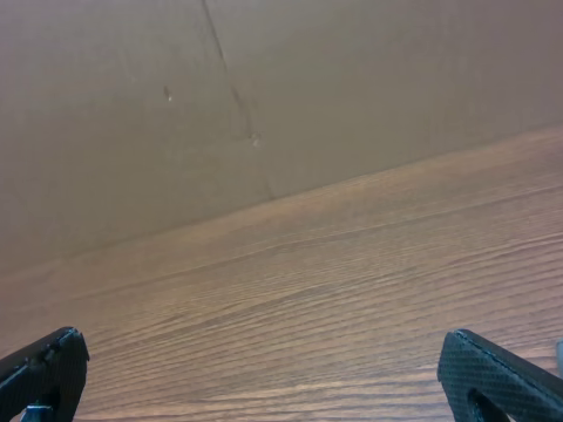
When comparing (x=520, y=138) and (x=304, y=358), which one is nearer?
(x=304, y=358)

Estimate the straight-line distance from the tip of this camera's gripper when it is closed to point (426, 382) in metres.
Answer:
0.231

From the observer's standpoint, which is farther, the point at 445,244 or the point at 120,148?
the point at 120,148

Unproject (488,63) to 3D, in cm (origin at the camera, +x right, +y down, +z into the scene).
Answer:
(28.3, -20.2, 53.1)

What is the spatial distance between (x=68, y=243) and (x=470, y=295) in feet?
2.276

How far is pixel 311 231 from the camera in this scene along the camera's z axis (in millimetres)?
516

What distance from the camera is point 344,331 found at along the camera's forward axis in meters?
0.345

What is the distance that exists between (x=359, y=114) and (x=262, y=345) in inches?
14.63

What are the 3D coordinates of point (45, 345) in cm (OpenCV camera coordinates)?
(-5.0, 2.8, 7.7)

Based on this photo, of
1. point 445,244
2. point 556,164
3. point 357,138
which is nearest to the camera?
point 445,244

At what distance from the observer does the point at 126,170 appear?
63.6 centimetres

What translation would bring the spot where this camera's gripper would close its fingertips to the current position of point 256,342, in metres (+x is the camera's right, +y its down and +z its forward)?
(-0.020, 0.092, 0.270)

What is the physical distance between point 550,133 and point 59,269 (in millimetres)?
831

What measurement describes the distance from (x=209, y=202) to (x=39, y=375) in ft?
1.944

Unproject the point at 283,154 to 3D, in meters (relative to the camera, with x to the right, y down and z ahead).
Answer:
(0.002, -0.091, 0.611)

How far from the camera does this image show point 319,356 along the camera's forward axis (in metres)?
0.328

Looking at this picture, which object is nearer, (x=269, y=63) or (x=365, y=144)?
(x=269, y=63)

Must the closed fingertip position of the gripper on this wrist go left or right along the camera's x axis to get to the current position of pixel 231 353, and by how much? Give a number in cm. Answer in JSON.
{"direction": "left", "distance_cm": 4.3}

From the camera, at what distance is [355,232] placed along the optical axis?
478 mm

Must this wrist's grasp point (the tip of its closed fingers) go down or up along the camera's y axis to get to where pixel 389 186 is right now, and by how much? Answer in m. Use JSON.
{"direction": "up", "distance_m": 0.069}

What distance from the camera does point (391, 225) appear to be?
46.7 centimetres

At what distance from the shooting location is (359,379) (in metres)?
0.297

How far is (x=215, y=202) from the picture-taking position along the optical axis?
0.658 meters

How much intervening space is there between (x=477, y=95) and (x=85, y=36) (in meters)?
0.573

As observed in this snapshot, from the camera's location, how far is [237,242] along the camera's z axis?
1.825 feet

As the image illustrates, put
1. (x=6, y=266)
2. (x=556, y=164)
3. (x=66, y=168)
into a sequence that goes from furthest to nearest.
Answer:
(x=6, y=266) → (x=66, y=168) → (x=556, y=164)

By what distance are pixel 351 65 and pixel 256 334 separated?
389mm
